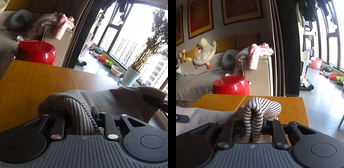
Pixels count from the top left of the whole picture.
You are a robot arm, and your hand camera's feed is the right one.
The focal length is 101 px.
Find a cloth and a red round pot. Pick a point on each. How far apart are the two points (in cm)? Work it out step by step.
Cloth: pixel (258, 109), depth ≈ 9.2 cm
Red round pot: pixel (231, 85), depth ≈ 60.0 cm
Offset in the image plane ≈ 14.5 cm
Depth offset = 60.0 − 9.2 = 50.8 cm
Distance = √(offset in the image plane² + depth offset²) = √(14.5² + 50.8²) = 52.8 cm
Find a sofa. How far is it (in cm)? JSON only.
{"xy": [188, 79], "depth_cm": 136.5}
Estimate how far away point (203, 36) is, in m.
1.62
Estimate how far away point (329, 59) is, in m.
2.45
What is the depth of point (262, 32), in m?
1.41
